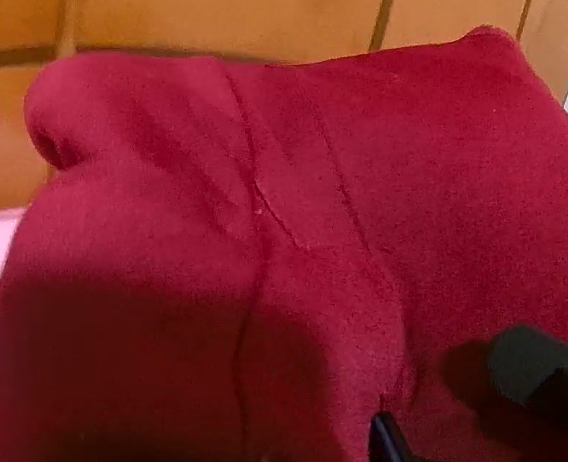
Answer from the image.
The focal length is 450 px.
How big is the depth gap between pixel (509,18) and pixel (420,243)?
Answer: 16.9 in
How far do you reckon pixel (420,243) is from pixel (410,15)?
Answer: 17.4 in
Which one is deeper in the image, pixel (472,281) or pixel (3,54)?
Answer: pixel (3,54)
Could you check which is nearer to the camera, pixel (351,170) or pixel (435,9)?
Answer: pixel (351,170)
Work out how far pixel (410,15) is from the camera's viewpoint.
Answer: 18.9 in
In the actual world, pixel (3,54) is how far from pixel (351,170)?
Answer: 11.8 in
